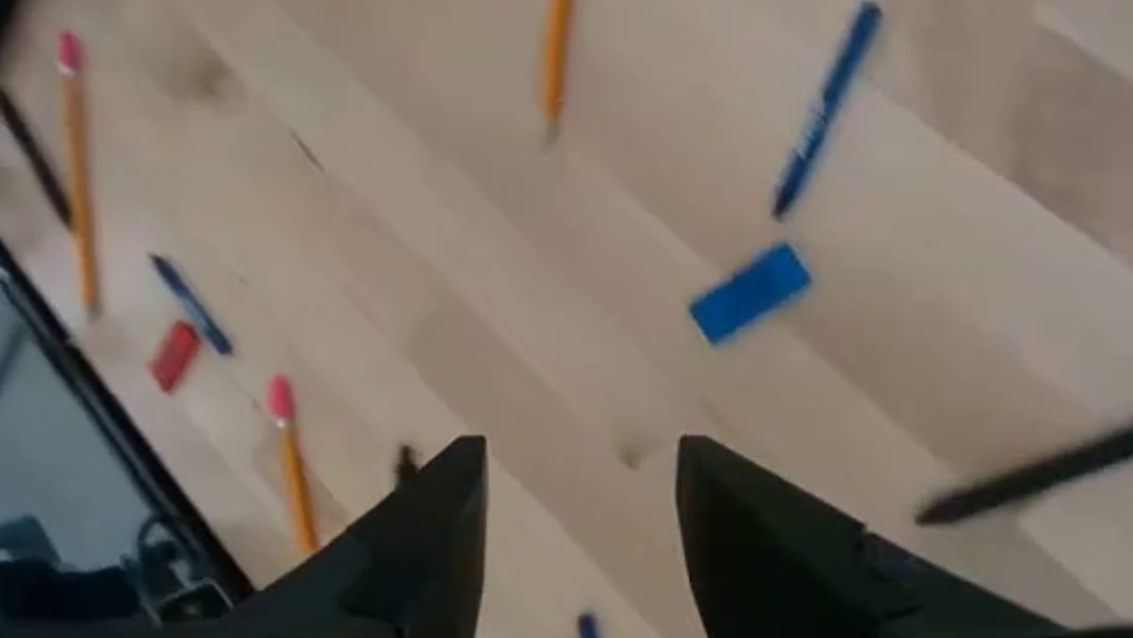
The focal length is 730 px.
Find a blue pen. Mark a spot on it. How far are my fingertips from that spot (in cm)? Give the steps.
Where the fingertips would meet: at (599, 460), depth: about 10.9 cm
Blue pen: at (836, 86), depth: about 28.7 cm
Ahead = object depth - fingertip depth = 28.7 - 10.9 = 17.8 cm
Right of the fingertips: about 11.1 cm
Down from the fingertips: about -11.7 cm
Total distance = sqrt(ahead^2 + right^2 + down^2) = sqrt(17.8^2 + 11.1^2 + (-11.7)^2) = 24.0 cm
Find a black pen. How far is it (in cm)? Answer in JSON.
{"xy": [1091, 456], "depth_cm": 25.4}
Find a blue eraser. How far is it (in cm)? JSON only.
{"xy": [748, 291], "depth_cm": 30.4}
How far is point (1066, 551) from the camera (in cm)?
26.3
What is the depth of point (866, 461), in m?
0.292
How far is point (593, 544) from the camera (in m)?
0.347
